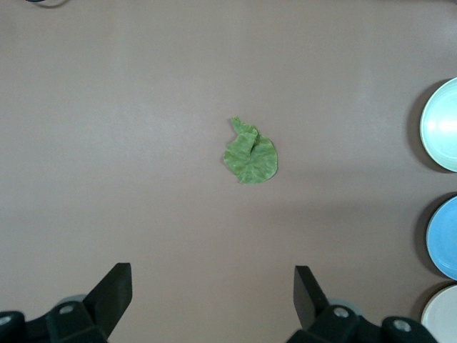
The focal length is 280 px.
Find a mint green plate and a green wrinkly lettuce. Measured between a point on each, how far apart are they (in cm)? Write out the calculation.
Mint green plate: at (438, 121), depth ≈ 56.8 cm
Green wrinkly lettuce: at (250, 156), depth ≈ 59.1 cm
Offset across the image ≈ 39.6 cm
Depth offset = 59.1 − 56.8 = 2.3 cm
Distance = √(offset across the image² + depth offset²) = √(39.6² + 2.3²) = 39.7 cm
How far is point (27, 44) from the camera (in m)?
0.59
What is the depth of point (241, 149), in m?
0.58
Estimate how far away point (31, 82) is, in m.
0.59
